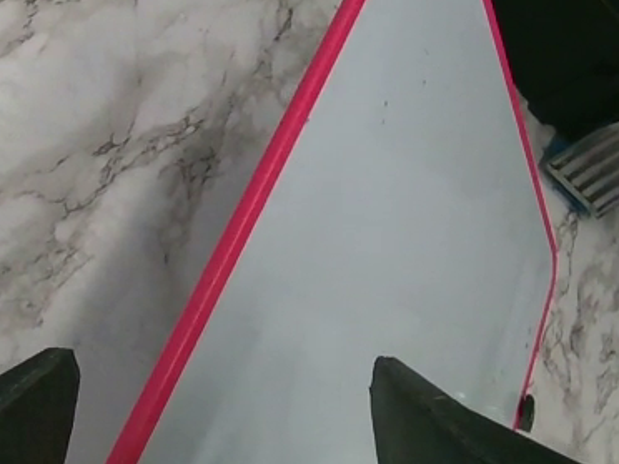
Q1. Point column 148, row 183 and the board near column 406, row 268: which of them is farther from the lens?
(A) point column 148, row 183 (B) the board near column 406, row 268
A1. (A)

Q2. Is it the case that point column 481, row 368 is closer to the camera than point column 55, row 353?
(A) No (B) Yes
A2. (A)

Q3. From the camera's point of view, is point column 375, row 303 or point column 247, row 195 farther away?
(A) point column 375, row 303 (B) point column 247, row 195
A3. (A)

